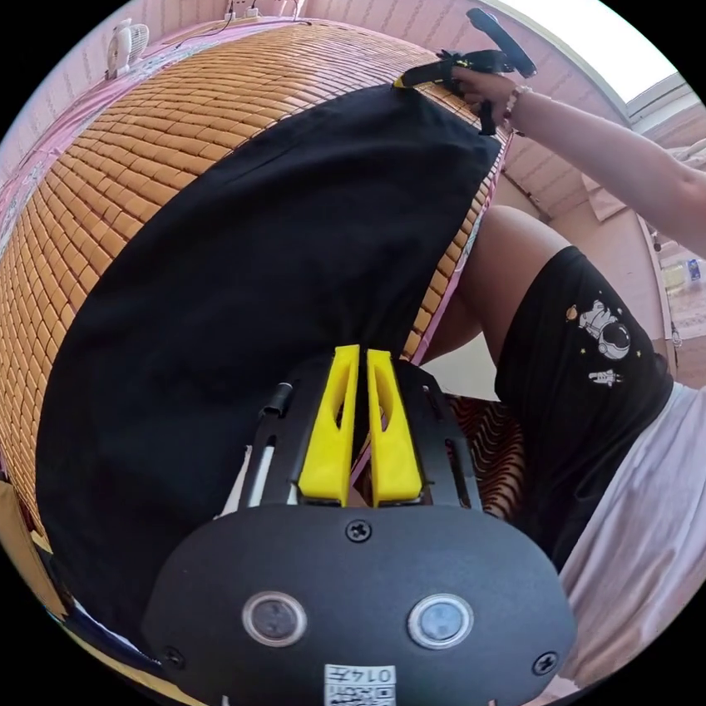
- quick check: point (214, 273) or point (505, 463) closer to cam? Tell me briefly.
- point (214, 273)
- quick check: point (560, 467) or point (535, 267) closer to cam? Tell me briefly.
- point (560, 467)
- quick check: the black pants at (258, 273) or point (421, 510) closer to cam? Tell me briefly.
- point (421, 510)
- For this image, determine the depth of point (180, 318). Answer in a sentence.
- The camera is 15.3 cm from point (180, 318).
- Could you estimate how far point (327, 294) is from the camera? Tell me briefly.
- Estimated at 17.8 cm.
